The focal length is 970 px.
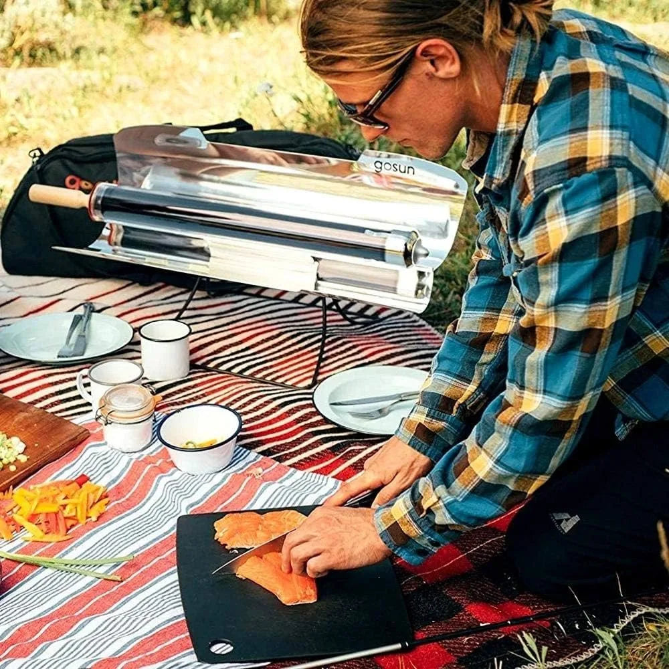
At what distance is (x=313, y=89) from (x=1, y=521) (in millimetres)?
3916

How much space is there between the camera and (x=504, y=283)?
2.15 metres

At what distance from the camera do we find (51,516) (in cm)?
223

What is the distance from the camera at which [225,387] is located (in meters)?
2.91

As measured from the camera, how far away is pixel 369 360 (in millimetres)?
3123

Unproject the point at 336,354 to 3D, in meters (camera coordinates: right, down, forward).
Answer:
(0.01, 0.07, 3.15)

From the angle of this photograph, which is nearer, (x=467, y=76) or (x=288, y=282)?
(x=467, y=76)

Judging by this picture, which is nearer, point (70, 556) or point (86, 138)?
point (70, 556)

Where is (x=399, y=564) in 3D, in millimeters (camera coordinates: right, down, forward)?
(146, 515, 2168)

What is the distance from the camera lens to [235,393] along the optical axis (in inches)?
113

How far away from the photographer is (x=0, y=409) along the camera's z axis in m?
2.63

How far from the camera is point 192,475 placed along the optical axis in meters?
2.44

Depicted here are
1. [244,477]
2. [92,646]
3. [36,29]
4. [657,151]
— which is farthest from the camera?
[36,29]

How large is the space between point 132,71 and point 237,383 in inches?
152

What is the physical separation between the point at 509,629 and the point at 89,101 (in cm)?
459

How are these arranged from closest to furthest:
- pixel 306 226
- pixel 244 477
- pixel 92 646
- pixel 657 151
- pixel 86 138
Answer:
pixel 657 151 < pixel 92 646 < pixel 244 477 < pixel 306 226 < pixel 86 138

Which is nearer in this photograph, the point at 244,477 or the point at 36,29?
the point at 244,477

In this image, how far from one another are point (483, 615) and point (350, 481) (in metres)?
0.40

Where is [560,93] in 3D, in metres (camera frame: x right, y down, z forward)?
(0.37, -0.40, 1.60)

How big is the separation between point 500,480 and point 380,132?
2.18ft

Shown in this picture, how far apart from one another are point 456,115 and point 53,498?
1.30 meters

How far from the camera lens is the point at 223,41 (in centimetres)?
678

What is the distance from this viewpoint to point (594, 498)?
2115 millimetres
